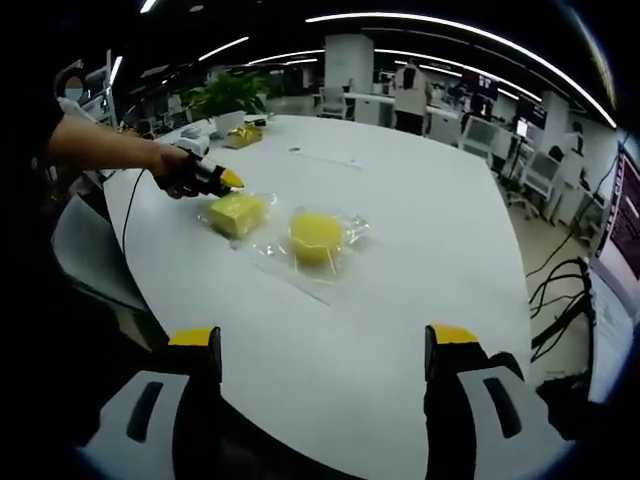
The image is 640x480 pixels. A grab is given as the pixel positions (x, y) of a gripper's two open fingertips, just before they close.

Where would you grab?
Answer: [[287, 243], [346, 241]]

